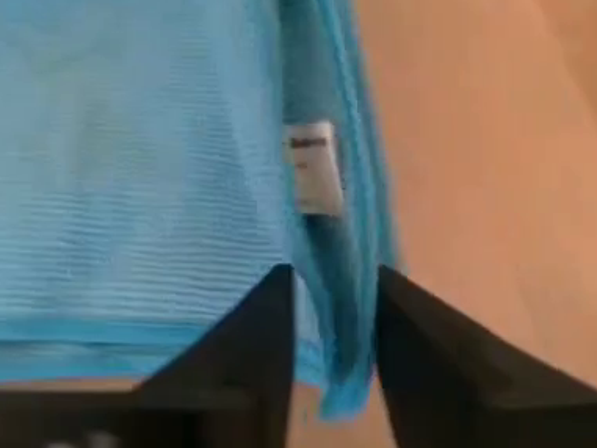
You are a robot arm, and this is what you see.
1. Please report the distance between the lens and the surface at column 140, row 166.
Around 14.8 cm.
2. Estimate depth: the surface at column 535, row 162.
Around 16.4 cm.
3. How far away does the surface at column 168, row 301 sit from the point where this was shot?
Around 13.3 cm.
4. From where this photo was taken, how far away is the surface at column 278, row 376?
Around 8.6 cm.
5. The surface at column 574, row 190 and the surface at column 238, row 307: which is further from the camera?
The surface at column 574, row 190.
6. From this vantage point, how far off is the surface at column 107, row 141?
Around 14.9 cm.
